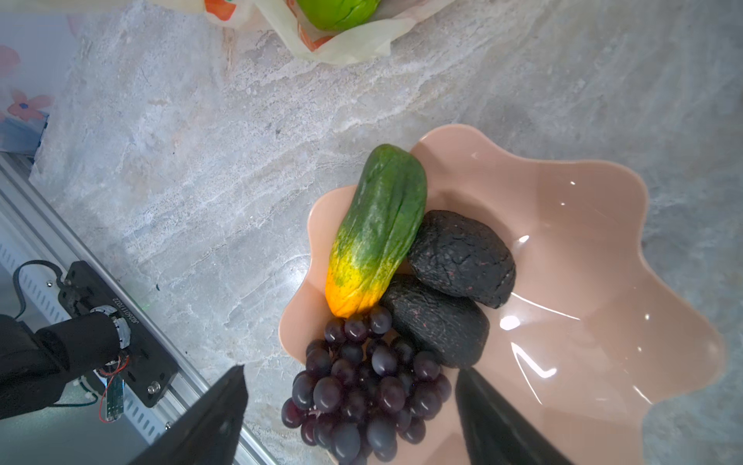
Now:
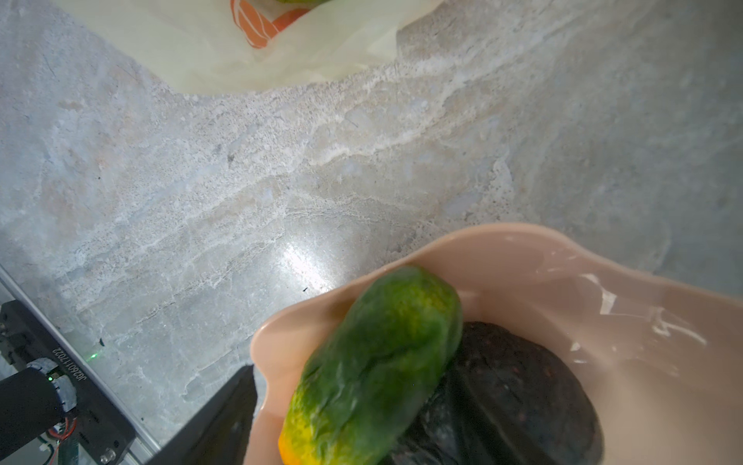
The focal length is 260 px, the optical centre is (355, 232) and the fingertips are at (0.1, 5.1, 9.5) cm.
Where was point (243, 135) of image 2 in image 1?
[287, 116]
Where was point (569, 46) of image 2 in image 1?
[488, 54]
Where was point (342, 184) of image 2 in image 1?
[355, 143]
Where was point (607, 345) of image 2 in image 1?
[521, 221]
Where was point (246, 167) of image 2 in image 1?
[289, 137]
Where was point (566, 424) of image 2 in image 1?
[493, 262]
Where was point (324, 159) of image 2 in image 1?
[343, 128]
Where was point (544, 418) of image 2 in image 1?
[480, 260]
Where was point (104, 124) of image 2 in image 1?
[183, 114]
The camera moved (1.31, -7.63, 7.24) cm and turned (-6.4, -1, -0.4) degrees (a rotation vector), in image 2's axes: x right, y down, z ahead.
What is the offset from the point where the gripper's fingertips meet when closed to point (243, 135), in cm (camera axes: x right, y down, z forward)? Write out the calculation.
Same point in image 1: (287, 116)
Lens distortion: small, but non-square pixels can throw off triangulation
Estimated depth ~ 17.5 cm
Right of the camera ~ -7.5 cm
Down from the camera ~ -6.1 cm
Offset = (right, down, depth) - fingertips = (-7.5, -6.1, 17.5) - (0.1, 5.1, 9.5) = (-7.6, -11.2, 8.0) cm
Would closing now pinch that exact spot? no
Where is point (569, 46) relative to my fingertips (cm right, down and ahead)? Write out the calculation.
Same point in image 1: (488, 54)
Lens distortion: small
Corrected for the turn = (488, 54) rotated by (6.4, 1, 0.4) degrees = (508, 7)
Shift in x = 508 - 569 = -61 px
Pixels from centre = 508 - 355 = 153 px
Depth = (focal length * move right - pixels from centre * move ahead) / shift = (260 * 1.31 - 153 * 7.24) / (-61) = (340.6 - 1107.72) / (-61) = -767.12 / (-61) = 12.6 cm
Right of the camera ~ 10.4 cm
Down from the camera ~ -8.4 cm
Offset = (right, down, depth) - fingertips = (10.4, -8.4, 12.6) - (0.1, 5.1, 9.5) = (10.3, -13.5, 3.1) cm
Would closing now pinch that exact spot? no
